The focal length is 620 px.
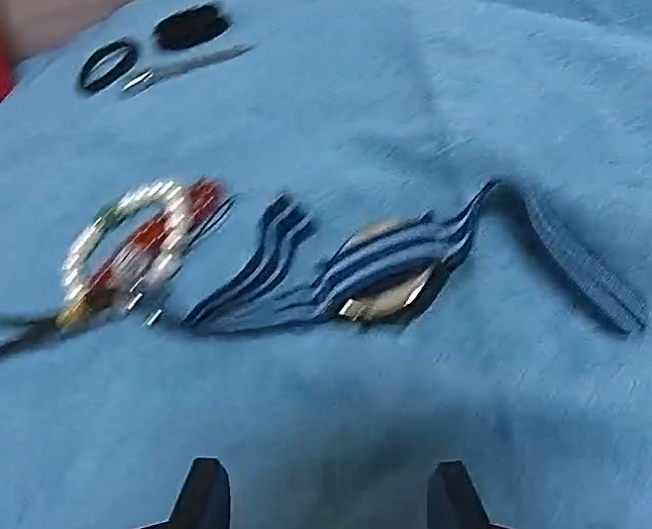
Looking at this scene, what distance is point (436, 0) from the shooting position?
0.977 feet

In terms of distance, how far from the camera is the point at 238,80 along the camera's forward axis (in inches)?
12.53

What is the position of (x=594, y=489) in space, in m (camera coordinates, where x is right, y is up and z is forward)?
(0.070, -0.057, 0.141)

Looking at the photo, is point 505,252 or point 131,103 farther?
point 131,103

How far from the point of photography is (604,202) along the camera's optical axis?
0.611 ft

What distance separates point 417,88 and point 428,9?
6.9cm

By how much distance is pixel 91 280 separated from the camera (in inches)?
10.12

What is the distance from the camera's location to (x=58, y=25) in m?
0.512

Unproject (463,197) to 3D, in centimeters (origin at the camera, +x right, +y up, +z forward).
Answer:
(4.7, 2.4, 21.0)

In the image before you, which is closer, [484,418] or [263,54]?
[484,418]

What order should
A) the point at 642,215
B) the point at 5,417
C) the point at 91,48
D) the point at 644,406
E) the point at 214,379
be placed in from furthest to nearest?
the point at 91,48, the point at 5,417, the point at 214,379, the point at 642,215, the point at 644,406

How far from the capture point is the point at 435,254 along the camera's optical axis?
198 mm

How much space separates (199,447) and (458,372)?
3.44 inches

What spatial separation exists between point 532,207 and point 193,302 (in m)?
0.128

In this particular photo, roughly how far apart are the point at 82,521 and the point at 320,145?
0.176 meters

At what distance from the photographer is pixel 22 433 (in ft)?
0.731

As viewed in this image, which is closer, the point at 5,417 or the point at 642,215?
the point at 642,215

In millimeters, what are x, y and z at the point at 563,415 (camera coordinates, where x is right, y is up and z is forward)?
(65, -40, 157)

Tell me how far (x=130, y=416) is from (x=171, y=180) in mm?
118

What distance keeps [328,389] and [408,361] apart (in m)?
0.027

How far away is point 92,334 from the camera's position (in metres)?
0.242

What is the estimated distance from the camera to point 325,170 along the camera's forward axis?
0.821 ft

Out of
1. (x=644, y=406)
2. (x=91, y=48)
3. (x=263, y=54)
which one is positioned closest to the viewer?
(x=644, y=406)
